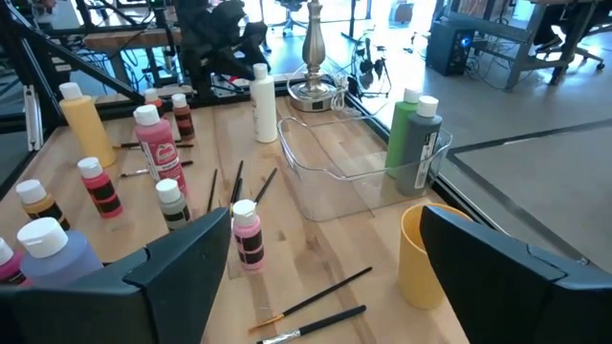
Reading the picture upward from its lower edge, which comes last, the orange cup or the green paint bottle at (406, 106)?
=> the green paint bottle
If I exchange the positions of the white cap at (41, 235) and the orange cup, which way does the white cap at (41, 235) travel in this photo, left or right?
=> right
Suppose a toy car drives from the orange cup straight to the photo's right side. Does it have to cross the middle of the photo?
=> no
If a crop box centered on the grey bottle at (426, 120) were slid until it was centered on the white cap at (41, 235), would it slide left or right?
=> left
